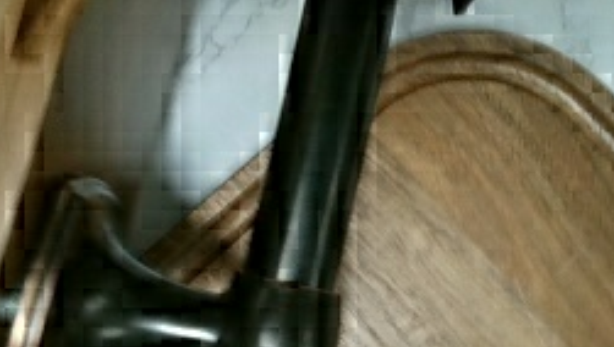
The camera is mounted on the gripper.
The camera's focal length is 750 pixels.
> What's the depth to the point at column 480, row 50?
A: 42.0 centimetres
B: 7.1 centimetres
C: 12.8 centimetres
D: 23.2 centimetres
D: 23.2 centimetres
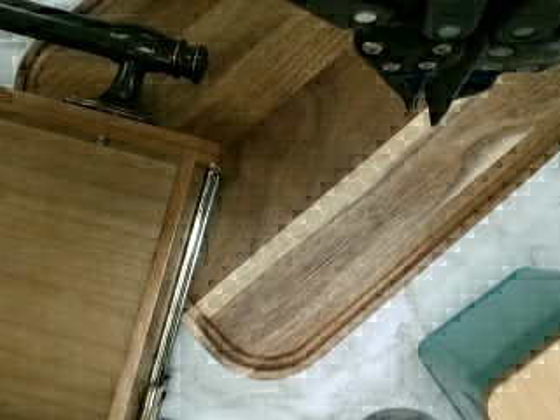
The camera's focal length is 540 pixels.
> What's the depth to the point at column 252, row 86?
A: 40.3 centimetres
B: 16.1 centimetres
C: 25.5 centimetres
A: 40.3 centimetres
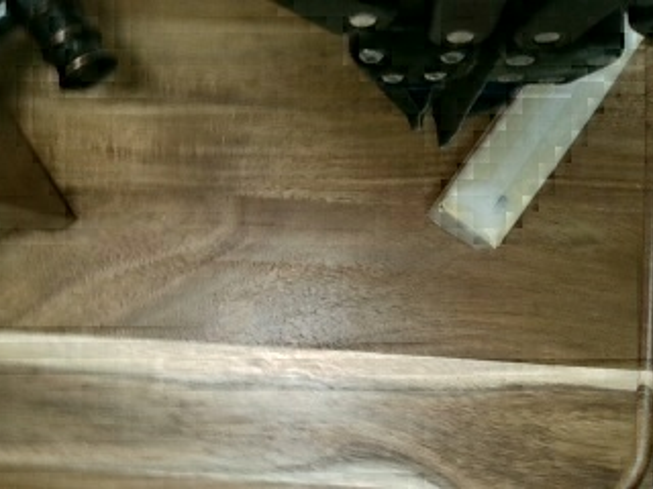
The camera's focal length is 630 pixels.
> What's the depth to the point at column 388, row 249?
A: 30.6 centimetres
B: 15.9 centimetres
A: 30.6 centimetres
